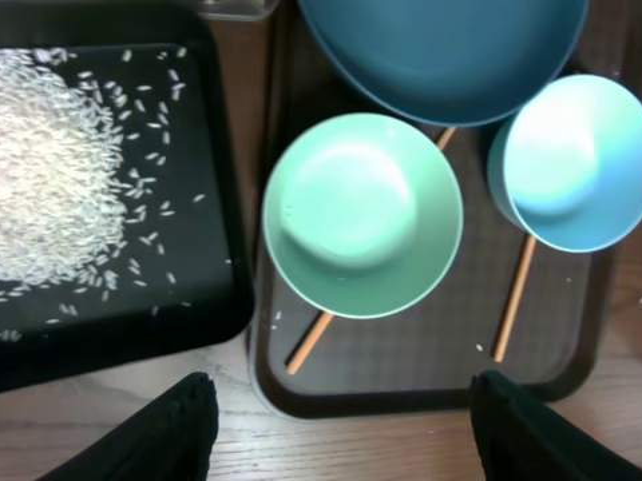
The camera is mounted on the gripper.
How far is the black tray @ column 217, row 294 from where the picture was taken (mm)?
roughly 286 mm
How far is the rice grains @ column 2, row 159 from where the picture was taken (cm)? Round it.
roughly 24 cm
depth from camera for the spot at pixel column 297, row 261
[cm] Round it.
roughly 28 cm
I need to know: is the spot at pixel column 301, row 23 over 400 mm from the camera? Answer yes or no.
no
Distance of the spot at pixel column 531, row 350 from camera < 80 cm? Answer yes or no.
yes
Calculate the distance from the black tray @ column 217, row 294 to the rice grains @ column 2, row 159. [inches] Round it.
roughly 6 in
